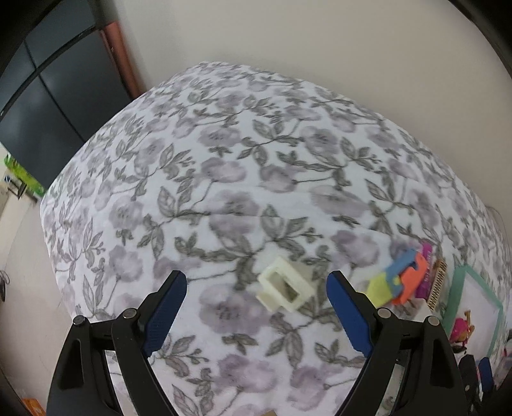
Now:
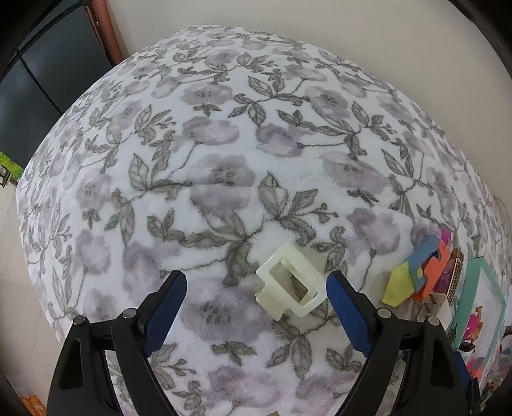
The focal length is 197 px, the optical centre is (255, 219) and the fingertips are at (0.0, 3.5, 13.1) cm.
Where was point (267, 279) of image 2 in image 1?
[266, 285]
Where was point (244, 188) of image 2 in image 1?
[250, 217]
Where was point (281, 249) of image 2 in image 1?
[275, 262]
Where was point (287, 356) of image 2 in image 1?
[282, 347]
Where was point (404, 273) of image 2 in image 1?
[382, 282]
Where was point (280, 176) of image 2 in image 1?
[277, 207]
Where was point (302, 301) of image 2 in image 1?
[294, 303]
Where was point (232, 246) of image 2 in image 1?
[240, 261]
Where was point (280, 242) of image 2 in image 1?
[276, 257]
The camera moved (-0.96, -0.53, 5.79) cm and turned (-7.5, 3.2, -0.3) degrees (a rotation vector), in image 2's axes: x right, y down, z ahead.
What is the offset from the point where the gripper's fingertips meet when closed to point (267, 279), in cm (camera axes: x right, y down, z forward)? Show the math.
Same point in image 1: (266, 285)
Lens distortion: small
Corrected for the turn = (266, 285) rotated by (7.5, -3.2, 0.3) degrees = (255, 257)
Shift in y = 257 - 279 = -22 px
Pixels from centre = 257 - 219 = 38 px
Depth = (focal length * move down - pixels from centre * move ahead) / shift = (197 * (-0.53) - 38 * 5.79) / (-22) = (-104.41 - 220.02) / (-22) = -324.43 / (-22) = 14.7 cm
Right of the camera = (x - centre x) * depth / focal length = (267 - 255) * 14.7 / 197 = 0.9 cm
Down from the camera = (y - centre y) * depth / focal length = (279 - 219) * 14.7 / 197 = 4.5 cm
Offset = (right, down, depth) - fingertips = (0.9, 4.5, 14.7) - (0.0, 3.5, 13.1) = (0.9, 1.0, 1.6) cm
Between the fingers? maybe
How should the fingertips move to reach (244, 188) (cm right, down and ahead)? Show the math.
Same point in image 1: (250, 217)
Lens distortion: small
Corrected for the turn = (250, 217) rotated by (7.5, -3.2, 0.3) degrees = (239, 191)
Shift in x = 239 - 244 = -5 px, too small to triangulate
Estimated depth ≈ 18.3 cm
Right of the camera = (x - centre x) * depth / focal length = (244 - 255) * 18.3 / 197 = -1.0 cm
Down from the camera = (y - centre y) * depth / focal length = (188 - 219) * 18.3 / 197 = -2.9 cm
Offset = (right, down, depth) - fingertips = (-1.0, -2.9, 18.3) - (0.0, 3.5, 13.1) = (-1.0, -6.4, 5.2) cm
Between the fingers? no
